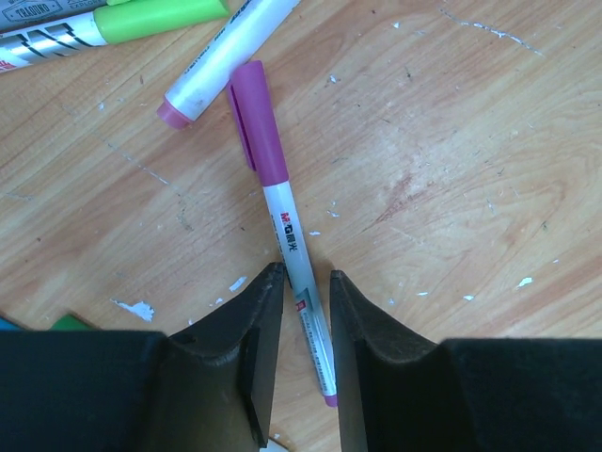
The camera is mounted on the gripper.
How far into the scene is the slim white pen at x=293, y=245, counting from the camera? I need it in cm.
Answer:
about 14.0 centimeters
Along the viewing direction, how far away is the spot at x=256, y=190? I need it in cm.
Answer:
about 14.3 centimeters
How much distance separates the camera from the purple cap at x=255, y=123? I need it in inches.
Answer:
about 5.0 inches
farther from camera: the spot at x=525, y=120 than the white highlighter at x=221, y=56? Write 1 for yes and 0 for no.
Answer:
1
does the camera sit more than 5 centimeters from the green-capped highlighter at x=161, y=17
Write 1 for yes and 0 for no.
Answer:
1
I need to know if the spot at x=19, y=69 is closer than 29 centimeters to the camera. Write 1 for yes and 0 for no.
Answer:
1
